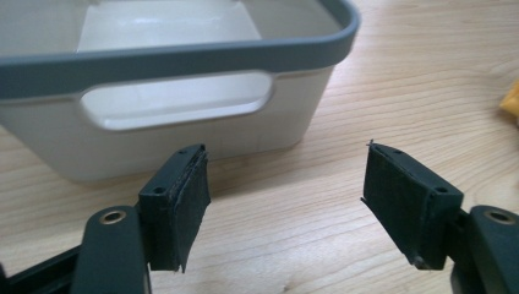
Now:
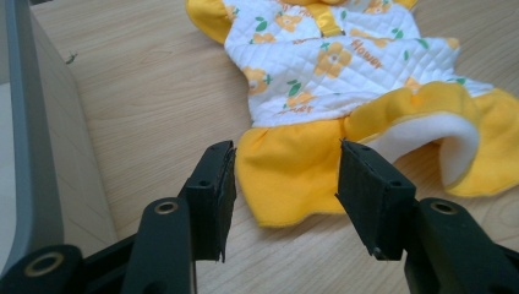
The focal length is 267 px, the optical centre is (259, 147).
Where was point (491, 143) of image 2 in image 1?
out of view
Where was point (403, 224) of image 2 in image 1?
on the gripper
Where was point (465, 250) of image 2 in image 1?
on the gripper
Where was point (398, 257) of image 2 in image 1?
on the gripper
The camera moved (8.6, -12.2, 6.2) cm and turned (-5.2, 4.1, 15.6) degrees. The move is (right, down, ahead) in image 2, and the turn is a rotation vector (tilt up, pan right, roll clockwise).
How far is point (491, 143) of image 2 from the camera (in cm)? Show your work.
In image 1: out of view, so can't triangulate
Depth by eye ≈ 18.5 cm
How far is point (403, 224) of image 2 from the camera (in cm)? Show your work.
In image 1: it moves with the camera, so can't triangulate
Depth by eye ≈ 7.2 cm
